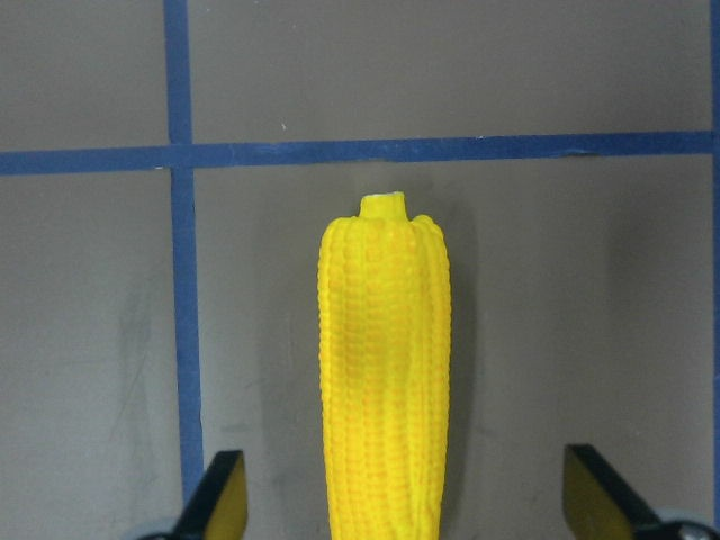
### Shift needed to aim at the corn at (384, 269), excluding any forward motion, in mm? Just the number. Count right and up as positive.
-4, 56

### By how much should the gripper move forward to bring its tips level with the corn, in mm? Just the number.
30

